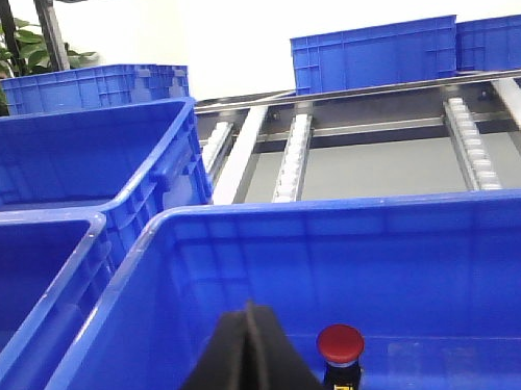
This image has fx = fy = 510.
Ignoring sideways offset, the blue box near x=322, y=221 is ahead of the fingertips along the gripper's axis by 32.5 centimetres.
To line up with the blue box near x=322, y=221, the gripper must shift right.
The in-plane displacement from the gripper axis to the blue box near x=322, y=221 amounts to 7.1 centimetres to the right and 10.0 centimetres down.
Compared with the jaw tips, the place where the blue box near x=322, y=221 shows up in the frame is higher.
